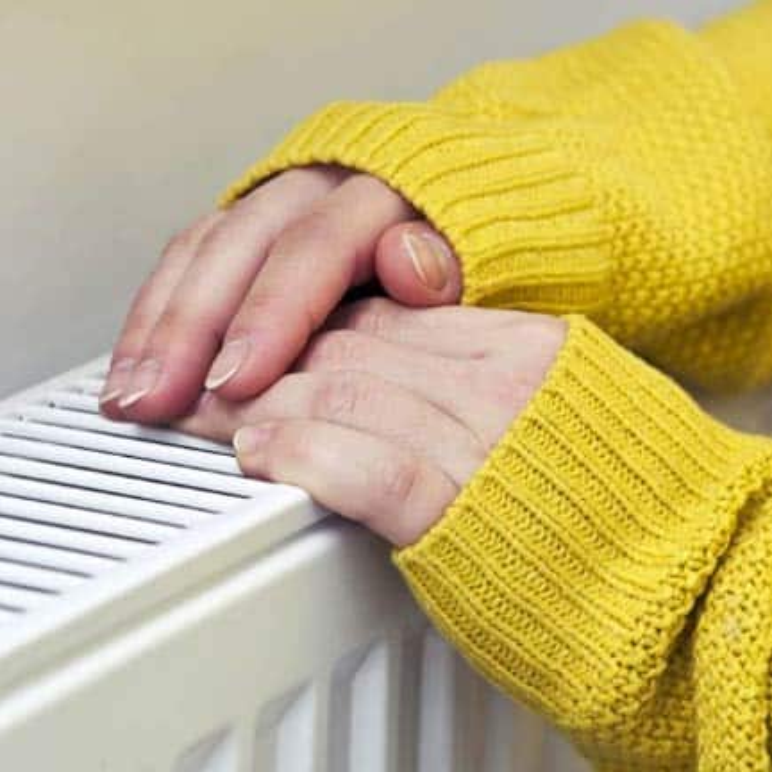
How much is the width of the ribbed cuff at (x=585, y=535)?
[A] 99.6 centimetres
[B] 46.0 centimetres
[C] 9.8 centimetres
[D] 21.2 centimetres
C
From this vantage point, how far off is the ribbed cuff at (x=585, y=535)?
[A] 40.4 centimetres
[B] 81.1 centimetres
B
